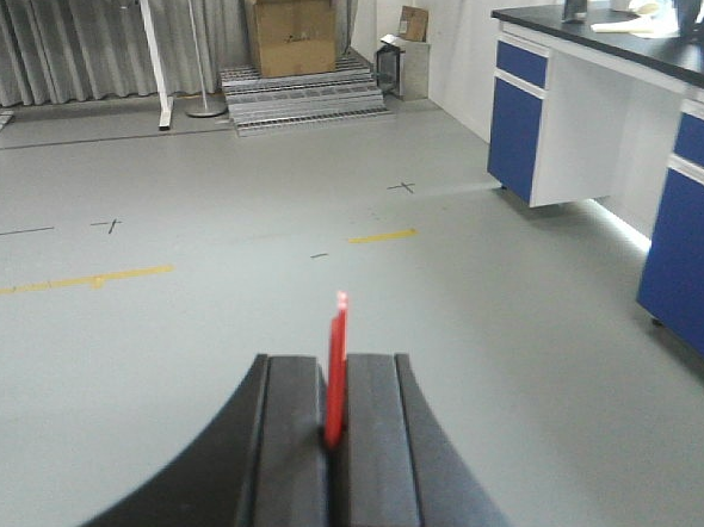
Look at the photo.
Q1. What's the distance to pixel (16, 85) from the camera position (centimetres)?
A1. 376.7cm

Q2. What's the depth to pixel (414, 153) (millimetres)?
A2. 3039mm

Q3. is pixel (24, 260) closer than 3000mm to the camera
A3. yep

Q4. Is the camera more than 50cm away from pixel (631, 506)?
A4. yep

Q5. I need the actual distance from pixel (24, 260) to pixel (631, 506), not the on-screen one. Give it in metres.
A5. 2.076m

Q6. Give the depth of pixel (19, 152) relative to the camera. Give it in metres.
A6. 3.175m

